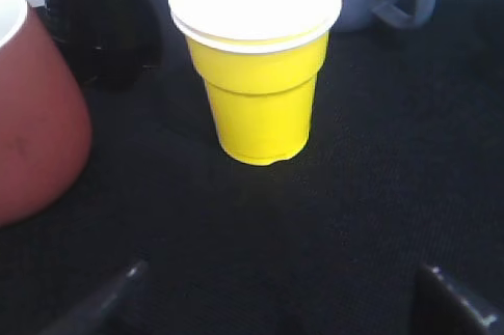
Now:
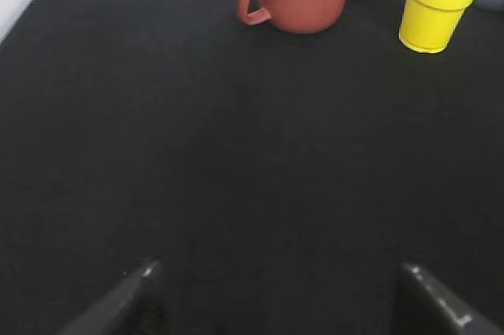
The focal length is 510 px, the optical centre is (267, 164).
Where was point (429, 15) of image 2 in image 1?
[259, 106]
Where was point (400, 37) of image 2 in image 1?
[225, 149]
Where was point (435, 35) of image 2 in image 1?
[284, 133]
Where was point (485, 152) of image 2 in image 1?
out of view
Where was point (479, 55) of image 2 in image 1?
[373, 135]
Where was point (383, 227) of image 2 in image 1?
out of view
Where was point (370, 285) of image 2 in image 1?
out of view
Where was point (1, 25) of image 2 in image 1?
out of view
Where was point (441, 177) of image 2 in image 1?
out of view
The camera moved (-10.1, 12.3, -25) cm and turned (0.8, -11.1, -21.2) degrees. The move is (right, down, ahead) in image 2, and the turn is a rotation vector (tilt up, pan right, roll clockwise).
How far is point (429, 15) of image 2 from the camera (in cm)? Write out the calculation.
In image 1: (259, 106)
Lens distortion: small
Without the rotation = (259, 106) rotated by (-0.8, 11.1, 21.2) degrees = (377, 131)
Shift in y = 131 − 15 = 116 px
Pixels from centre = 131 − 164 = -33 px
Depth = (focal length × move down − pixels from centre × move ahead) ÷ shift = (510 × 12.3 − (-33) × (-25)) ÷ 116 = (6273 − 825) ÷ 116 = 5448 ÷ 116 = 47.0 cm
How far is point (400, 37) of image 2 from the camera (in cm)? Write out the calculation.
In image 1: (225, 149)
Lens distortion: small
Without the rotation = (225, 149) rotated by (-0.8, 11.1, 21.2) degrees = (329, 160)
Shift in y = 160 − 37 = 123 px
Pixels from centre = 160 − 164 = -4 px
Depth = (focal length × move down − pixels from centre × move ahead) ÷ shift = (510 × 12.3 − (-4) × (-25)) ÷ 123 = (6273 − 100) ÷ 123 = 6173 ÷ 123 = 50.2 cm
